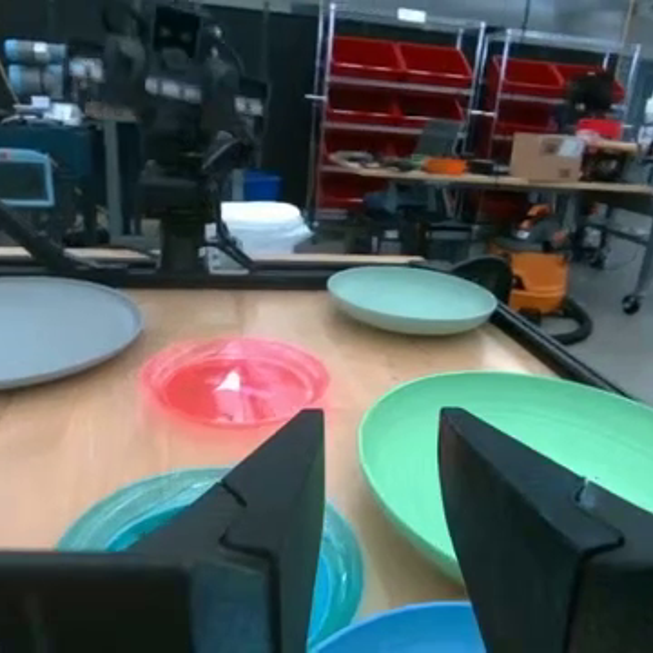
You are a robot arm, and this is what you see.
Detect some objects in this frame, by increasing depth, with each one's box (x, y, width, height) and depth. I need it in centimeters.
- blue plate: [58, 468, 305, 178], 33.3 cm
- pink plate: [141, 337, 187, 89], 50.7 cm
- light green round plate: [328, 267, 169, 69], 73.0 cm
- white plastic container: [221, 201, 91, 57], 241.8 cm
- orange vacuum cleaner: [488, 205, 105, 140], 326.7 cm
- cardboard box: [510, 134, 76, 47], 332.9 cm
- red storage bin: [317, 174, 69, 36], 413.7 cm
- red storage bin: [332, 36, 71, 46], 429.0 cm
- red storage bin: [326, 87, 73, 38], 438.4 cm
- red storage bin: [323, 131, 72, 30], 439.3 cm
- red storage bin: [397, 44, 76, 45], 445.5 cm
- red storage bin: [395, 96, 69, 33], 451.8 cm
- red storage bin: [486, 56, 78, 42], 458.4 cm

